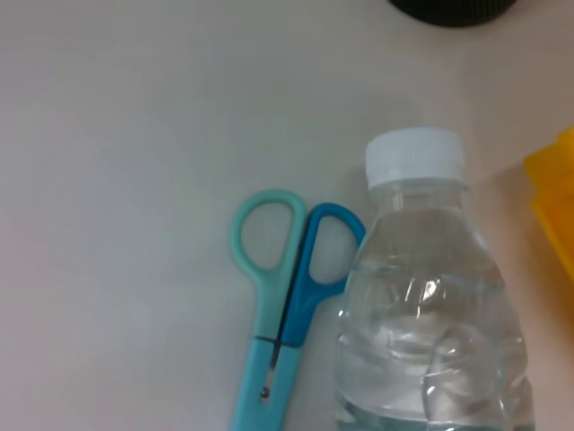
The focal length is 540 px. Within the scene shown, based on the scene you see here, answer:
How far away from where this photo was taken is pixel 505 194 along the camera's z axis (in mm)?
220

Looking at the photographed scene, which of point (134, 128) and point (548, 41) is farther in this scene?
point (548, 41)

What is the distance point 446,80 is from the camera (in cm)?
22.5

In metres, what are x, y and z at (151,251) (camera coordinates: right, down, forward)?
(-0.051, 0.013, 0.196)

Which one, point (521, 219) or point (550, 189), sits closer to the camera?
point (550, 189)

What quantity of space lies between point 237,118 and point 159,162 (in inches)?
1.34

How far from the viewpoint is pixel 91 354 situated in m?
0.187

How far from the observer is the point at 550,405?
0.208m

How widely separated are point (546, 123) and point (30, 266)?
0.207 meters

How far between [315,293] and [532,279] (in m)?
0.088

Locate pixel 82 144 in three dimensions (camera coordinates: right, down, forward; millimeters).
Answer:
(-76, -26, 199)

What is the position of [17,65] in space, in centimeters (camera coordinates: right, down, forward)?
(-10.1, -5.5, 20.0)

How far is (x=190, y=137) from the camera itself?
8.07 inches

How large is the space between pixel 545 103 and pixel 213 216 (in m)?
0.147

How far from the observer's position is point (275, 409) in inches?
7.47

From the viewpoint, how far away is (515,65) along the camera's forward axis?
0.758 ft

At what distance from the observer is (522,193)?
8.72 inches

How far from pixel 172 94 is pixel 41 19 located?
0.181ft

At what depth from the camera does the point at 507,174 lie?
0.222 metres

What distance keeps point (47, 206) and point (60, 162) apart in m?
0.017
